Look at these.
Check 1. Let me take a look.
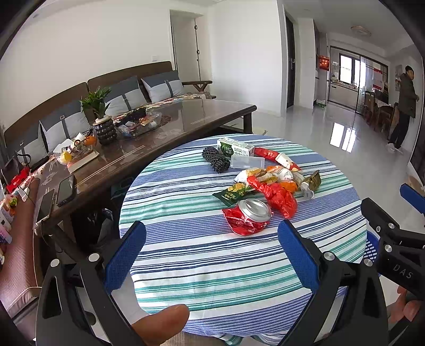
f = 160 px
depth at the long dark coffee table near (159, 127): 76 cm.
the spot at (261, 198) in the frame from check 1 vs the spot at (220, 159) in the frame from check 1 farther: The spot at (220, 159) in the frame from check 1.
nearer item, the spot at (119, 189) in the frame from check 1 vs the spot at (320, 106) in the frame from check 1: The spot at (119, 189) in the frame from check 1.
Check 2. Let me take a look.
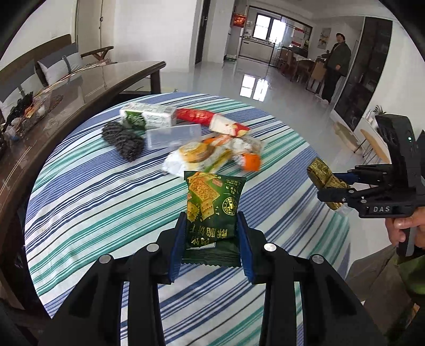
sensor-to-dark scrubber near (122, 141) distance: 24 cm.
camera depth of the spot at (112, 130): 26 cm.
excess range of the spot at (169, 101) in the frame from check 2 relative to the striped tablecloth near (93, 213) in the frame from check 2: 24 cm.
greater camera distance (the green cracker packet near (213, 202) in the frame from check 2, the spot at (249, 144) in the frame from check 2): The spot at (249, 144) in the frame from check 2.
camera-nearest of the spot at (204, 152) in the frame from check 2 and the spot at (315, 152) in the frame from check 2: The spot at (204, 152) in the frame from check 2.
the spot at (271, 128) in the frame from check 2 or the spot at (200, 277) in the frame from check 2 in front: The spot at (200, 277) in the frame from check 2.
